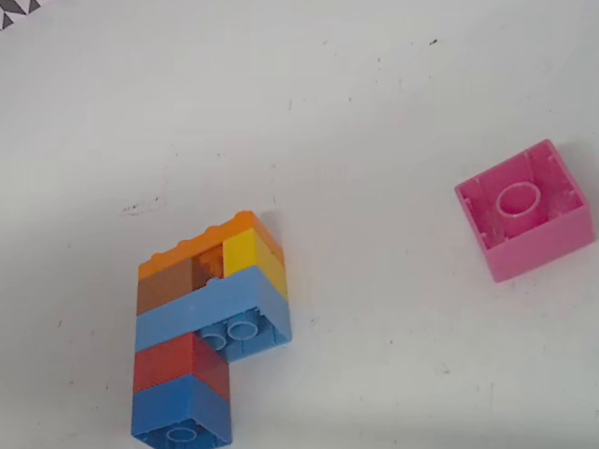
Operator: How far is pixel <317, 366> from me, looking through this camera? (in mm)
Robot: 247 mm
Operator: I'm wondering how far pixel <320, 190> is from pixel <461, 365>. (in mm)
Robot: 103 mm
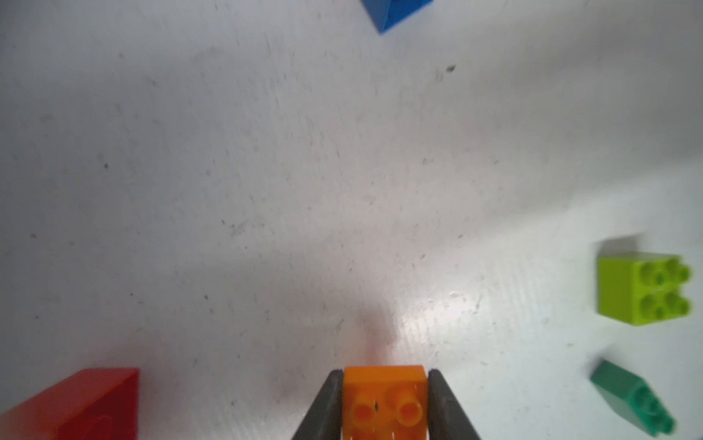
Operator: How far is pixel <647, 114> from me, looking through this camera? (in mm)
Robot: 137 mm
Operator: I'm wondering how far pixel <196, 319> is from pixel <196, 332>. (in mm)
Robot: 5 mm
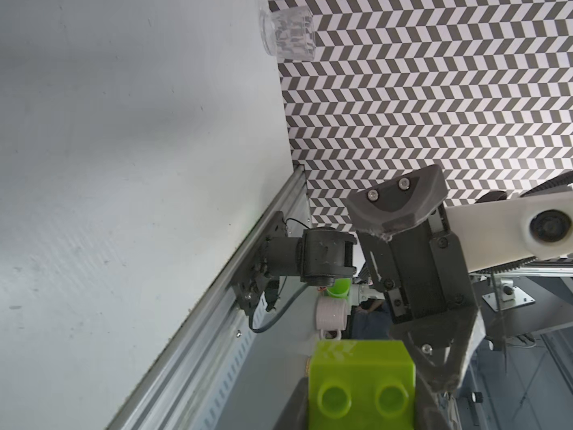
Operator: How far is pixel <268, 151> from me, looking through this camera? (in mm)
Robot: 542 mm
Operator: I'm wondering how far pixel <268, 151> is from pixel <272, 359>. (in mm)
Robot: 364 mm
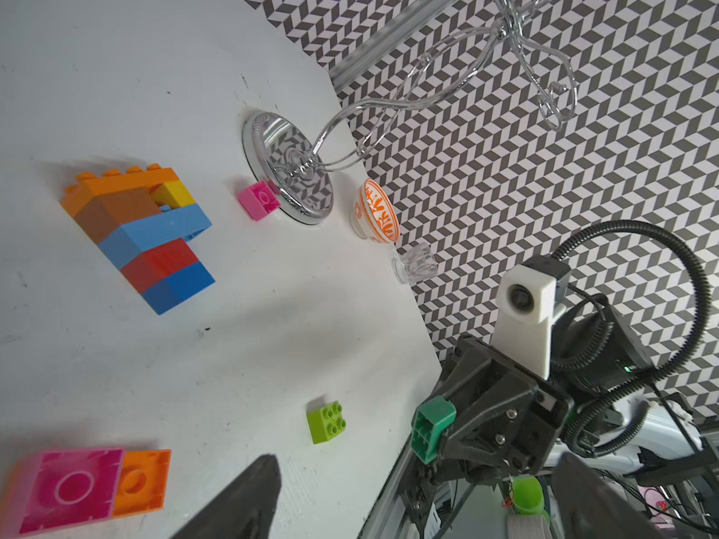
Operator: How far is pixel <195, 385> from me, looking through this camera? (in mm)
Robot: 253 mm
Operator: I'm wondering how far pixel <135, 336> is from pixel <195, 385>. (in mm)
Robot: 53 mm
